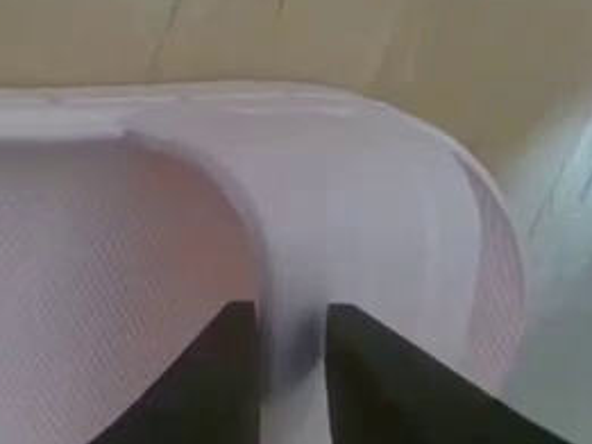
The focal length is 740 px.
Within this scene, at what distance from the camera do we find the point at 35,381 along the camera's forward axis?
0.146 m

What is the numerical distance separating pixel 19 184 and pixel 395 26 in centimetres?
9.6

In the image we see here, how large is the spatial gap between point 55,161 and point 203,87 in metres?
0.035

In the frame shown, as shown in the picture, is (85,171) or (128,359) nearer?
(85,171)

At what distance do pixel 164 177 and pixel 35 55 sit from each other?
34 millimetres

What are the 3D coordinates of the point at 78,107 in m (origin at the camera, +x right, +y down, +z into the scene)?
(-0.040, -0.021, 0.129)

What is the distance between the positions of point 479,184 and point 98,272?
91 mm

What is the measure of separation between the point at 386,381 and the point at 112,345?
0.087 metres

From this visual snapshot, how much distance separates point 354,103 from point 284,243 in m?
0.059

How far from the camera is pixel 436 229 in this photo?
16.4cm

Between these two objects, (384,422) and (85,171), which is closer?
(384,422)

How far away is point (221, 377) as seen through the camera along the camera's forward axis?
0.266 feet

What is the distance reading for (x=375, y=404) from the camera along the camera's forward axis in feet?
0.269

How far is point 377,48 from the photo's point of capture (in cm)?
17.6

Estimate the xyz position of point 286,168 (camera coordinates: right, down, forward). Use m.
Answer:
(-0.002, -0.010, 0.134)

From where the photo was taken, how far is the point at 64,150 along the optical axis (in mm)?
131

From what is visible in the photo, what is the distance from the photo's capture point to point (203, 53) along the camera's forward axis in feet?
0.487

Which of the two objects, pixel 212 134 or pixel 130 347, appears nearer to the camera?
pixel 212 134

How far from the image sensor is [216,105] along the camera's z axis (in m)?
0.146

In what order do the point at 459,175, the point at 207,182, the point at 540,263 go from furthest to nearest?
1. the point at 540,263
2. the point at 459,175
3. the point at 207,182

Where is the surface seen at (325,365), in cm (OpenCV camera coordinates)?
(0.4, 2.0, 10.5)

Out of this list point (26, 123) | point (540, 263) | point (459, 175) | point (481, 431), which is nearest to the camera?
point (481, 431)

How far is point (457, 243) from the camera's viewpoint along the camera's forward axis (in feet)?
0.562
